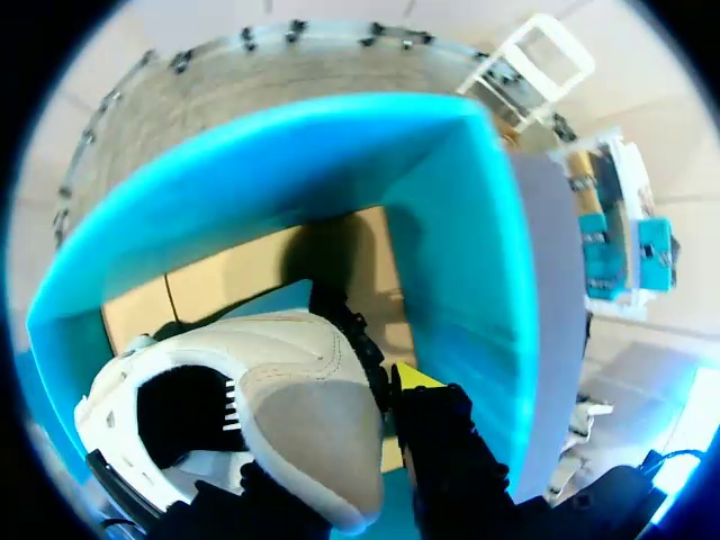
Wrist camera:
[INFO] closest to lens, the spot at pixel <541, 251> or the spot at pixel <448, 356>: the spot at pixel <448, 356>
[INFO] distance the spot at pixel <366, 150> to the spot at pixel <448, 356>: 5.0 inches
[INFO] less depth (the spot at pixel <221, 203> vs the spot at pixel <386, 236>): the spot at pixel <221, 203>
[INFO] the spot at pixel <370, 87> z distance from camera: 37.0 inches
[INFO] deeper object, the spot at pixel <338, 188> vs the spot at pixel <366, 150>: the spot at pixel <338, 188>
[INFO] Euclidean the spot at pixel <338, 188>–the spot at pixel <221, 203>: 2.4 inches
